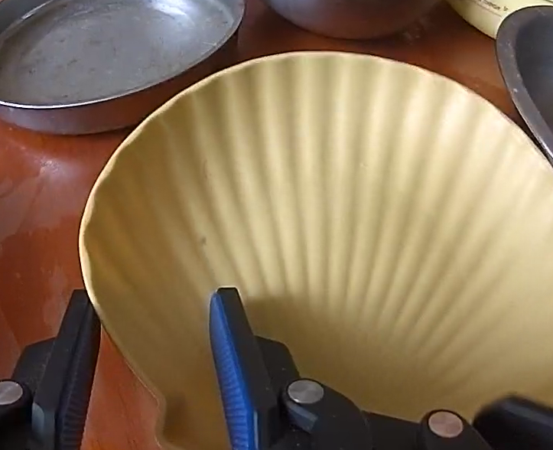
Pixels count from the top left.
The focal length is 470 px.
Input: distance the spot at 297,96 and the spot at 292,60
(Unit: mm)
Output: 13mm
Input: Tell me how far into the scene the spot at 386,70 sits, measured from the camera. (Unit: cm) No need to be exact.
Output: Estimated at 16cm.
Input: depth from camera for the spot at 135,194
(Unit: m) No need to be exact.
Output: I'd say 0.13m.
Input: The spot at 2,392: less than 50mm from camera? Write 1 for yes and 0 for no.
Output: 0
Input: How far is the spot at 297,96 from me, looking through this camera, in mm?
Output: Roughly 156mm from the viewpoint.
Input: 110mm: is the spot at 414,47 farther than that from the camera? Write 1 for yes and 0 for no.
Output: 1
